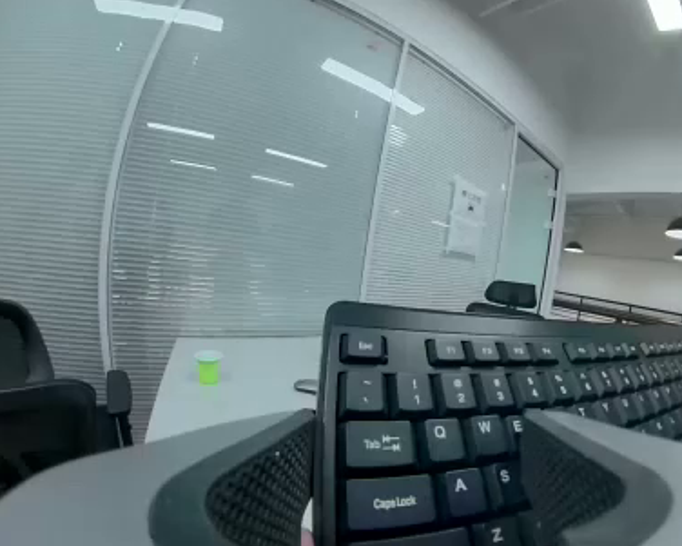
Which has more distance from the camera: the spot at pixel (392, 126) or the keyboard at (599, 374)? spot at pixel (392, 126)
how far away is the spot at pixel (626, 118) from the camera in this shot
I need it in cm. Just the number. 152.5
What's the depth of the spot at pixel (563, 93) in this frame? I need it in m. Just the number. 1.921
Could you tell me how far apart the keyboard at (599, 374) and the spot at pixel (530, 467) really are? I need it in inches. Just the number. 2.6
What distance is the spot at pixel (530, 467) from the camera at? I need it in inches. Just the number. 2.4
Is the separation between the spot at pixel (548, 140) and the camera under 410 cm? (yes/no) Yes
